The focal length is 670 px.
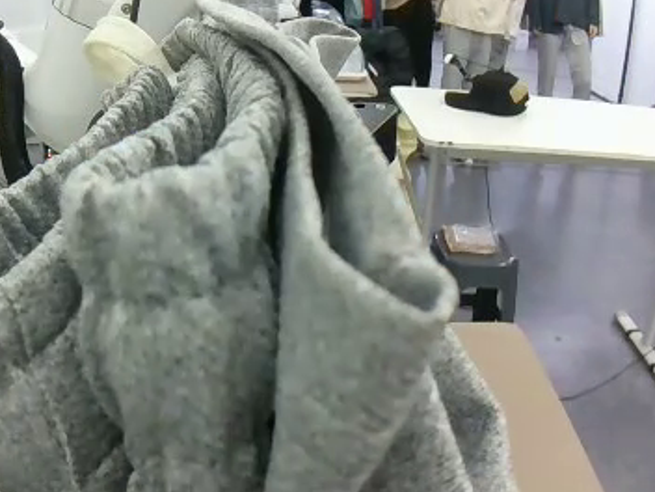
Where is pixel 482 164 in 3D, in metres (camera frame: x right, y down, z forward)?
(0.971, -0.493, 4.105)

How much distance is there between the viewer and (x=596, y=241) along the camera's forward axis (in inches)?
128.46

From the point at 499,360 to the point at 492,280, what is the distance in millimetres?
1344

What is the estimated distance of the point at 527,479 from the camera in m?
0.669

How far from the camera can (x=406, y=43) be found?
4023 mm

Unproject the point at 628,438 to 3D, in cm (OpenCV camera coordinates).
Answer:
(97.3, 60.6, 195.9)

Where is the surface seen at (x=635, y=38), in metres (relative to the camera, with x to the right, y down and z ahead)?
(2.820, -1.817, 5.467)

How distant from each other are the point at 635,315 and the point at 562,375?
61.7 centimetres

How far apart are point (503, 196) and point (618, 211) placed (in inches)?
27.14

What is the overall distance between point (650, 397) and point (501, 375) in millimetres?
1644

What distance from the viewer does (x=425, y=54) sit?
408.2 cm

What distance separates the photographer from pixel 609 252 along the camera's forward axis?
316.1cm

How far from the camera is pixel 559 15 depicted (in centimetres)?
411.7

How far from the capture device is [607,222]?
137.88 inches

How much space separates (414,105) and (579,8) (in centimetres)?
274.6

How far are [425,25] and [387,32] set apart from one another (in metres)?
0.378

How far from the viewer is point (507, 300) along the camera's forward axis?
7.313ft

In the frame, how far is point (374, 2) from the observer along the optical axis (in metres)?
3.891
